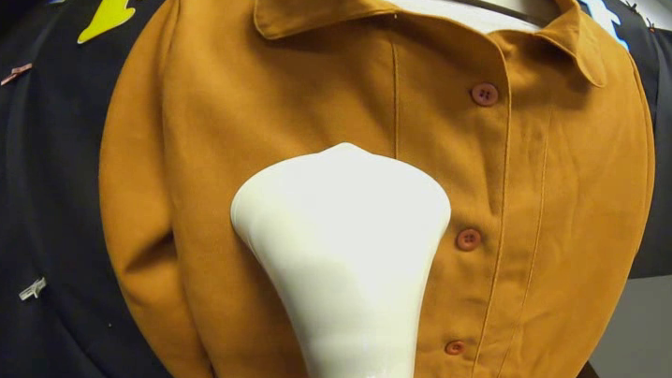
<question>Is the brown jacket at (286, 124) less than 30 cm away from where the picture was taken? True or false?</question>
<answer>True</answer>
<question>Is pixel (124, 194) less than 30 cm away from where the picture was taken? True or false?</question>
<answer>True</answer>
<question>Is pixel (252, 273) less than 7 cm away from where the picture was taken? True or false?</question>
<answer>False</answer>
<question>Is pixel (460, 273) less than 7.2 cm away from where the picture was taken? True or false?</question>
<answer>False</answer>
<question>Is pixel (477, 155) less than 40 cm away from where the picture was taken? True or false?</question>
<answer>True</answer>
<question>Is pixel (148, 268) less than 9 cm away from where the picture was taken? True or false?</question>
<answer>False</answer>
